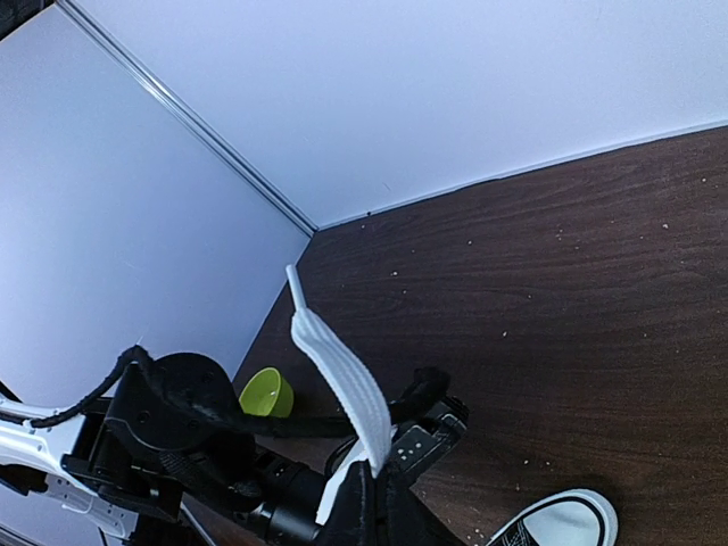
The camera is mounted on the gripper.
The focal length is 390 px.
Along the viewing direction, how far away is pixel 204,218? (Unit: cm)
That's 82.4 centimetres.
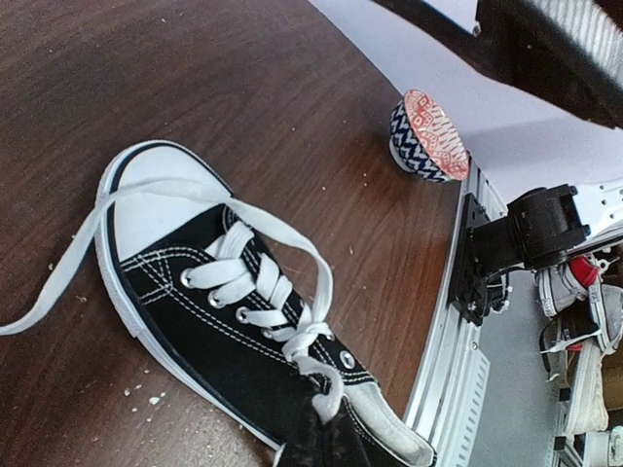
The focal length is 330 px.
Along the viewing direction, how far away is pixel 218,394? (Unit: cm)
That's 14.7 centimetres.
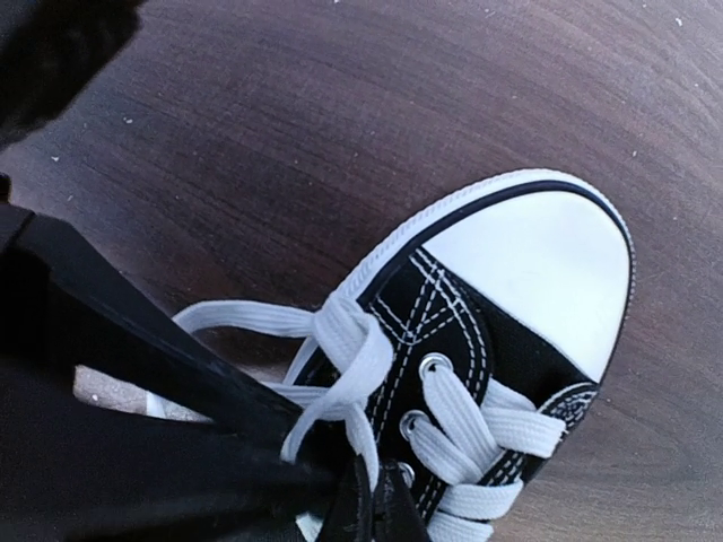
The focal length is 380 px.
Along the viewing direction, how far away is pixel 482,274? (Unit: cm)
That's 10.2 centimetres.
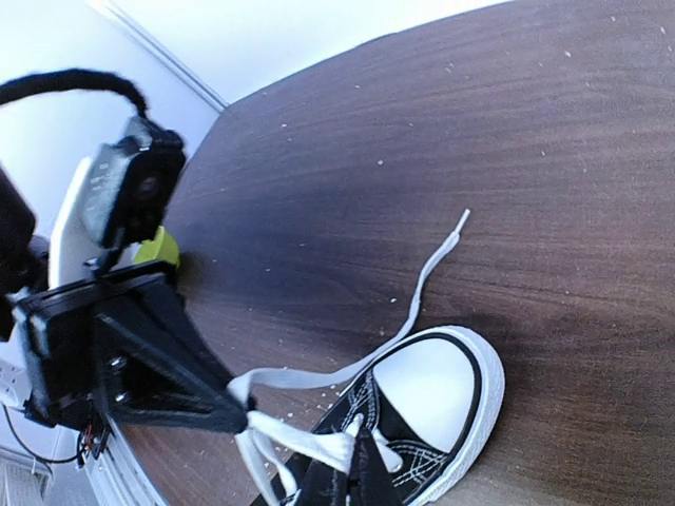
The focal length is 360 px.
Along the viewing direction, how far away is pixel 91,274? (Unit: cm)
That's 14.6 centimetres.
